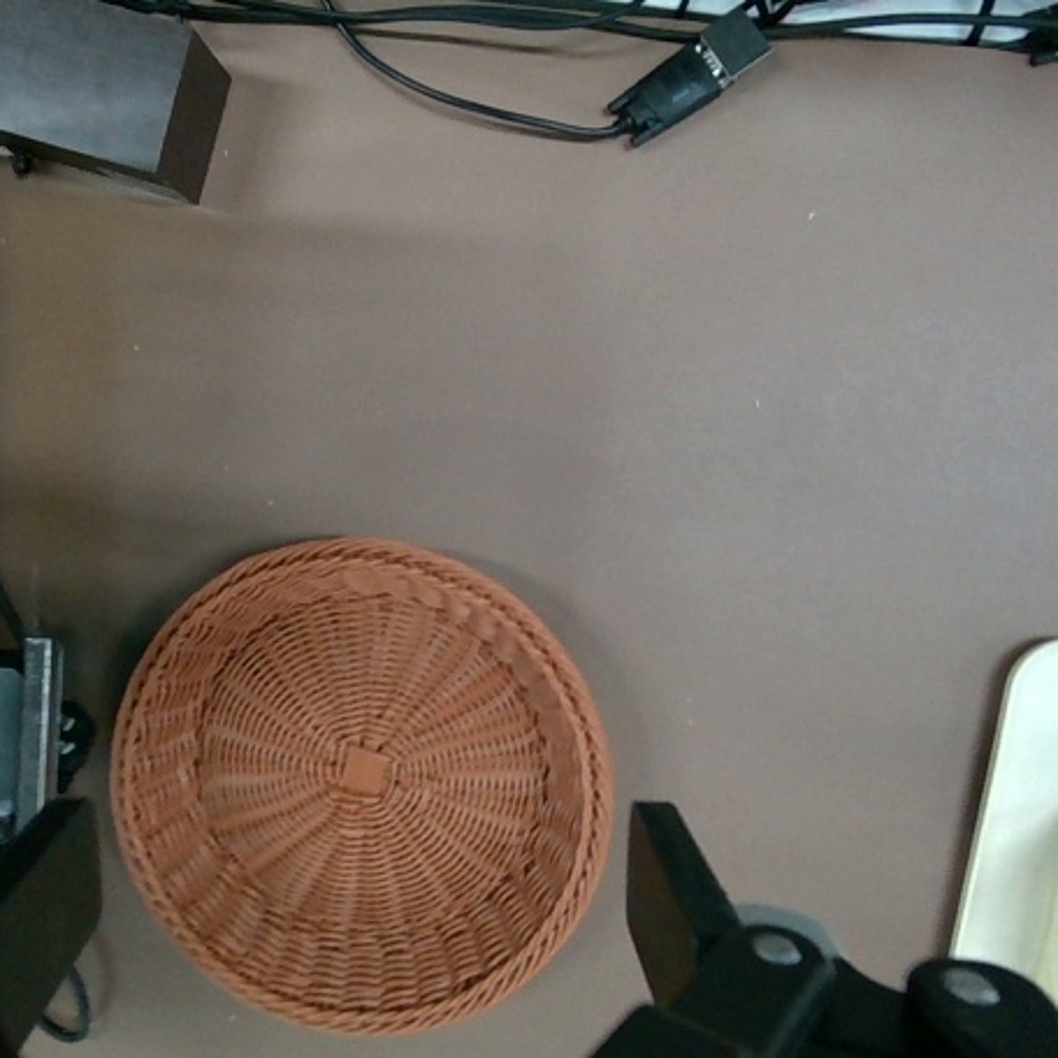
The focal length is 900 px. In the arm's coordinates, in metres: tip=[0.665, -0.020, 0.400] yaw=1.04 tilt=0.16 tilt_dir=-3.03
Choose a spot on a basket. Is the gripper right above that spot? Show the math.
Basket: at (363, 771)
Spot straight below the gripper: (472, 594)
Offset right in the image ≈ -0.071 m
Offset up in the image ≈ -0.115 m
Image right, in the arm's axes = (cos(yaw), sin(yaw)) = (cos(1.04), sin(1.04)) = (0.506, 0.862)
Image up, in the arm's axes = (-sin(yaw), cos(yaw)) = (-0.862, 0.506)
Move = offset right * image right + offset up * image up = -0.071 * (0.506, 0.862) + (-0.115) * (-0.862, 0.506) = (0.063, -0.119) m
Target = tip + move = (0.665, -0.020) + (0.063, -0.119) = (0.728, -0.139) m
Length of the move = sqrt(0.063^2 + (-0.119)^2) = 0.135 m
Lined up (within 0.02 m)? 0.135 >= 0.02, so no
